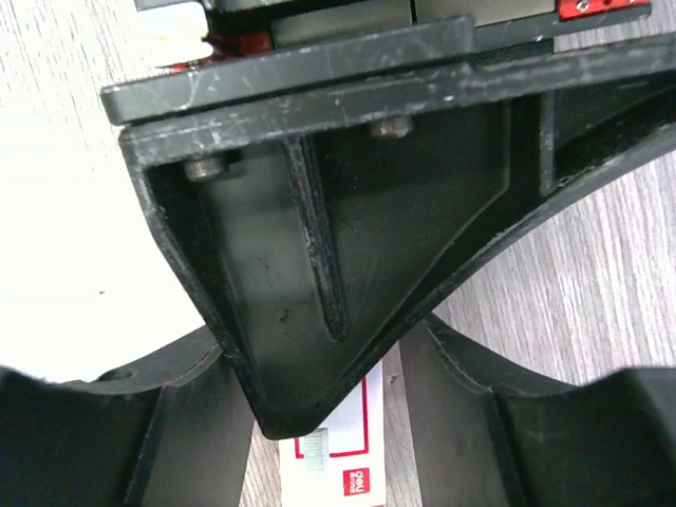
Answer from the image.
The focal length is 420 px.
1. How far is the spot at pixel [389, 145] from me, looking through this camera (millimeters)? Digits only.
71
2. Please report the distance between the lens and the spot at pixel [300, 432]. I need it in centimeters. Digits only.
9.9
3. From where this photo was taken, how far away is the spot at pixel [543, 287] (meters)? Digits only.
0.163
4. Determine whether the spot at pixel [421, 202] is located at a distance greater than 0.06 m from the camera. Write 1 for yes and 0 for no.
1
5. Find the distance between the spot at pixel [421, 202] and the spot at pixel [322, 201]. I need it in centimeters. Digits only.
1.8
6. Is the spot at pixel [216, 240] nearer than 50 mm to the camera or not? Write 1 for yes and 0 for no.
0
